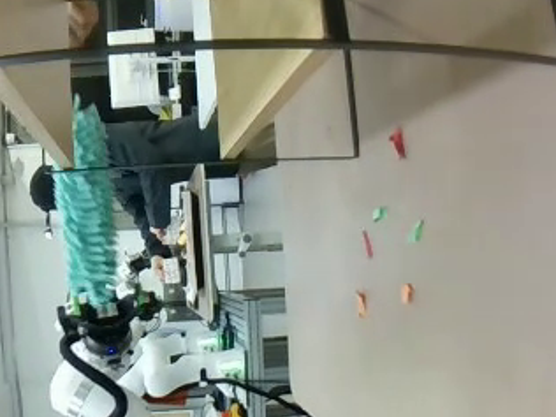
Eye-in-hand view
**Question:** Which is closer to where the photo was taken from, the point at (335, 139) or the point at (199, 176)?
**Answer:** The point at (335, 139).

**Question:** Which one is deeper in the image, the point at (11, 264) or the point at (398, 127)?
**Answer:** The point at (11, 264).

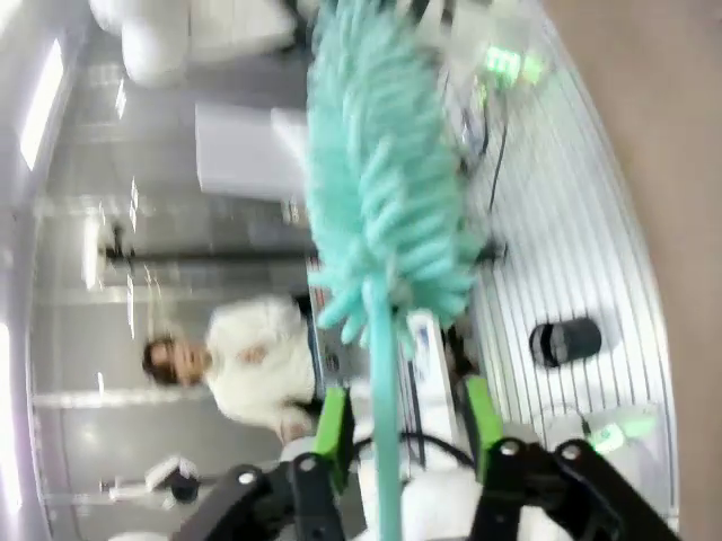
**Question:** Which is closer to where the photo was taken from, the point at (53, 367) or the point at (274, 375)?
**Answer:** The point at (274, 375).

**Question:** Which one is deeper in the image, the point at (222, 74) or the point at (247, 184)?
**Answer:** The point at (222, 74).

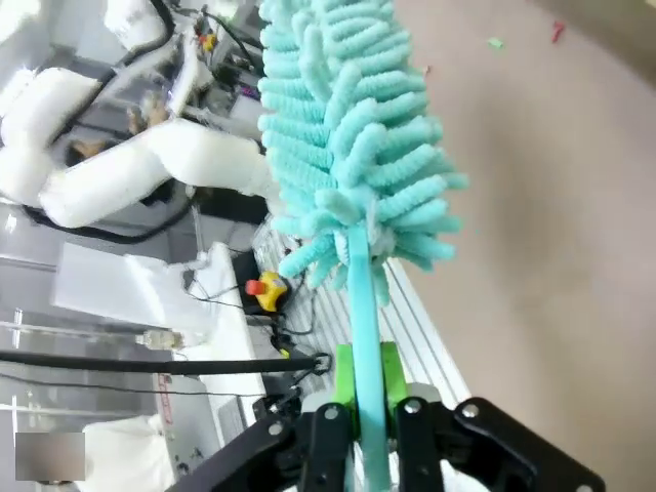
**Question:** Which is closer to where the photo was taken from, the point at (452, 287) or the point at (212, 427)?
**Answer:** The point at (452, 287).

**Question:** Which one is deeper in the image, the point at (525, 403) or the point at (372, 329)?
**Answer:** The point at (525, 403).

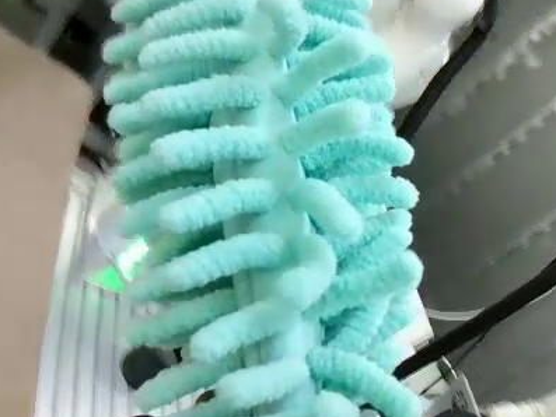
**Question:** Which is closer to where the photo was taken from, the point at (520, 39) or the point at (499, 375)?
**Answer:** The point at (499, 375).

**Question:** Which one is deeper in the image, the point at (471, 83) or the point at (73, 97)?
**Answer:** The point at (471, 83).

